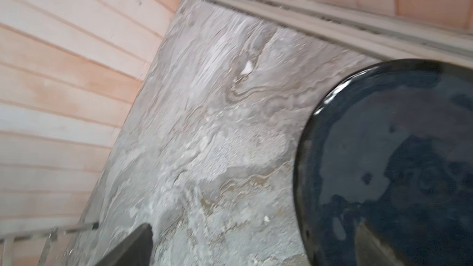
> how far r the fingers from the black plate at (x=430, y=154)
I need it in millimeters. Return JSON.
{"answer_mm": 162}
